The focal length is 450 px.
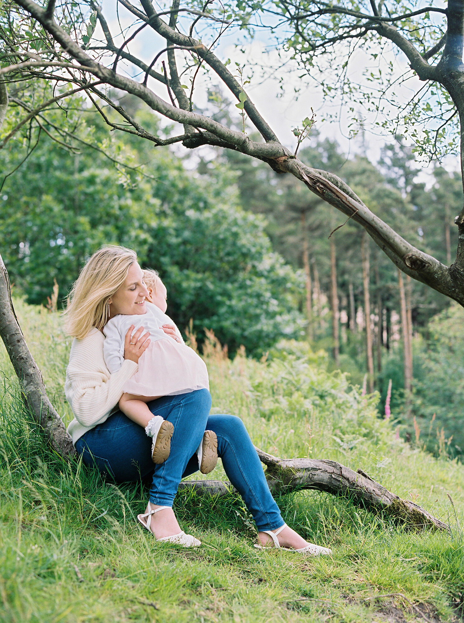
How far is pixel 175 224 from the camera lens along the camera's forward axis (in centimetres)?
1098

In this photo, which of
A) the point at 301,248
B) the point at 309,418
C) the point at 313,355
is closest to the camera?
the point at 309,418

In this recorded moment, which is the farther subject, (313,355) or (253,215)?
(253,215)

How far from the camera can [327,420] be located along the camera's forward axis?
4617 mm

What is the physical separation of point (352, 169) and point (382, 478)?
19.7 metres

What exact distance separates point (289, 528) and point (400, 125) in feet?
8.76

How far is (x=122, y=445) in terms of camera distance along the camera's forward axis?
2.20m

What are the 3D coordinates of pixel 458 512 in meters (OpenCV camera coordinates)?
(1.57, 1.39, 3.12)

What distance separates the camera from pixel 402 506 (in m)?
2.62

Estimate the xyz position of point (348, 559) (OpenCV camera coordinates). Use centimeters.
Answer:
(58, 123, 223)

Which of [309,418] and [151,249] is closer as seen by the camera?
[309,418]

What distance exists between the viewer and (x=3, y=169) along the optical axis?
922cm

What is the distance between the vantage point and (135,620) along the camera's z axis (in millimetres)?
1416

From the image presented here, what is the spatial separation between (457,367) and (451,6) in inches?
564

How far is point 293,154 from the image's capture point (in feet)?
7.72

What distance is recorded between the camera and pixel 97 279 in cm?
242

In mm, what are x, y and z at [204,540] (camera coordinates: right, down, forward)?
(-133, 1112, 2178)

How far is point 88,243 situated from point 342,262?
18.1 metres

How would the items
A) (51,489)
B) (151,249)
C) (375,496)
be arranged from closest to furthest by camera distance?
(51,489) < (375,496) < (151,249)

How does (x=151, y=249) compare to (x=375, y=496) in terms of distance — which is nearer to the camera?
(x=375, y=496)

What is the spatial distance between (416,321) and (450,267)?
31659 mm

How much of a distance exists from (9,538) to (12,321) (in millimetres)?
1168

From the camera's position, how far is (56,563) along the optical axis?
1566 millimetres
